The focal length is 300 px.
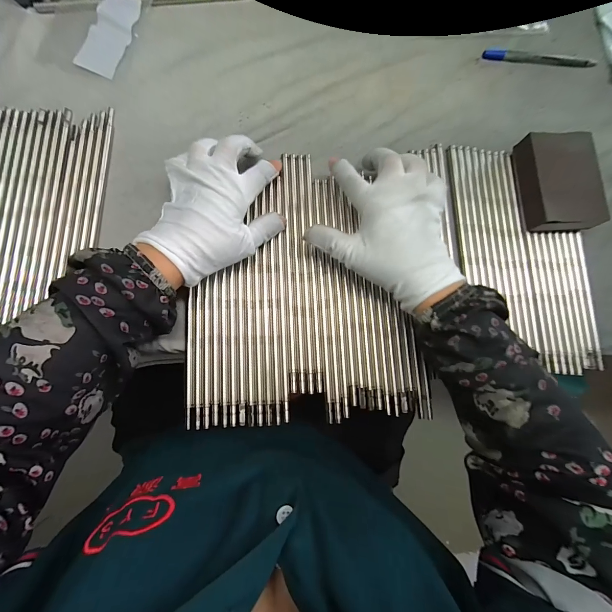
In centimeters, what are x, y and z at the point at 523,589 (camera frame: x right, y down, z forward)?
(12.1, 15.8, 16.4)

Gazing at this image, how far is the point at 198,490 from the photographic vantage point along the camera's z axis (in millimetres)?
186

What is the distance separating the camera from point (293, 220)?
0.301 m

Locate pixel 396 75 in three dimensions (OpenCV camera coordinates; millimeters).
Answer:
(102, -261, 341)

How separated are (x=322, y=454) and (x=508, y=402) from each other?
16.2 cm

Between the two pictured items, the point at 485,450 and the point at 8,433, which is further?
the point at 485,450

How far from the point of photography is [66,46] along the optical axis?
12.43 inches

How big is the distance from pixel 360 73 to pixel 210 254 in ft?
0.918

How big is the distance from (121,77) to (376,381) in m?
0.412

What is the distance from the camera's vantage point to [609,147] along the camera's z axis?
355mm

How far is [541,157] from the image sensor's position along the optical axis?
306 mm

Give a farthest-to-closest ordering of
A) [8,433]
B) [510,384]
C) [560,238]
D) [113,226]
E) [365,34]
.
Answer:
[365,34], [560,238], [113,226], [510,384], [8,433]

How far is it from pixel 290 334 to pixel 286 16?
36.7 cm

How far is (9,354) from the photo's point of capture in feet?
0.566

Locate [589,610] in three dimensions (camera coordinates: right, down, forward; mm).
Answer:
(138, 149, 144)

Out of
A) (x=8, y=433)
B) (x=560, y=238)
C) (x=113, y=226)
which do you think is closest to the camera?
(x=8, y=433)

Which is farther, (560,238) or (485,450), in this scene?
(560,238)

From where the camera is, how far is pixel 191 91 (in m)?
0.327

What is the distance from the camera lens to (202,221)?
0.797ft

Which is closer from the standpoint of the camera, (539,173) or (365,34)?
(539,173)

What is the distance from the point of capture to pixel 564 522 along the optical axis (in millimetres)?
170

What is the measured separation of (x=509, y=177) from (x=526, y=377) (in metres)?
0.239

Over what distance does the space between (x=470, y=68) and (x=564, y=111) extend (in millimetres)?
121
